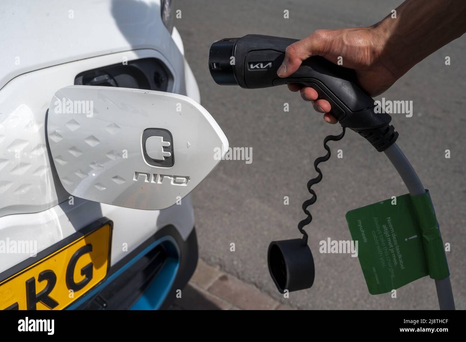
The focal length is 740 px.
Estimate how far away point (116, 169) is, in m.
0.883
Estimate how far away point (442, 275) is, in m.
0.896
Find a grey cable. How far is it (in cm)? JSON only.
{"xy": [416, 191], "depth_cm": 88.1}
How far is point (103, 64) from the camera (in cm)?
100.8
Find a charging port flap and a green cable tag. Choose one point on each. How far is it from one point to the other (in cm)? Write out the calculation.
Charging port flap: pixel (131, 144), depth ≈ 86.1 cm
Green cable tag: pixel (398, 242), depth ≈ 90.0 cm
Difference in the image plane ≈ 34.2 cm
Depth difference = 90.0 - 86.1 = 3.9 cm
Distance = √(difference in the image plane² + depth difference²) = √(34.2² + 3.9²) = 34.4 cm
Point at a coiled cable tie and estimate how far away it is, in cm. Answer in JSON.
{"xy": [315, 182], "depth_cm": 94.4}
